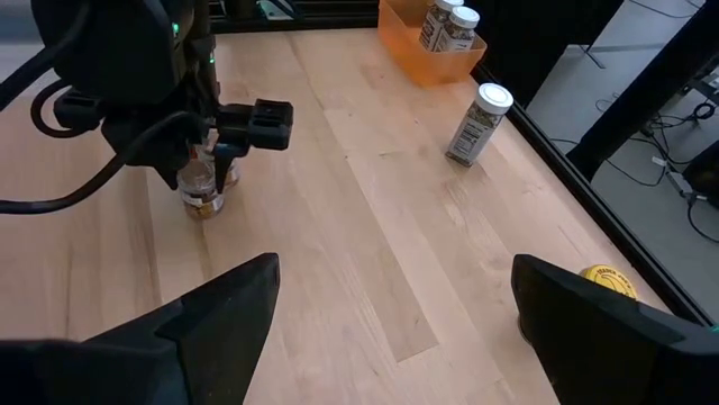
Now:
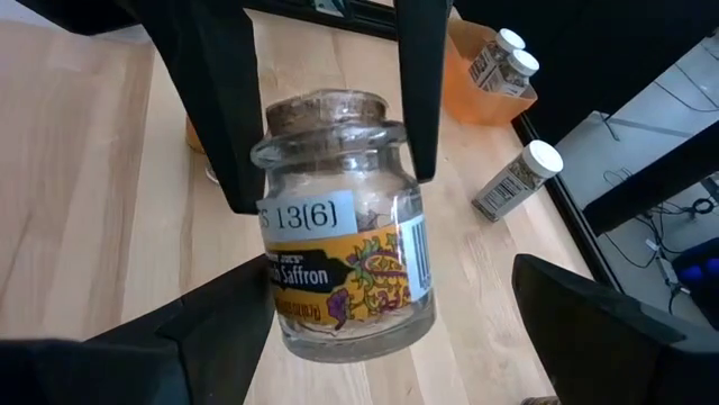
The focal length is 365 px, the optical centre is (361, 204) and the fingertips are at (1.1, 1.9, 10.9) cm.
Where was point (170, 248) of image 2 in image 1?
[189, 254]
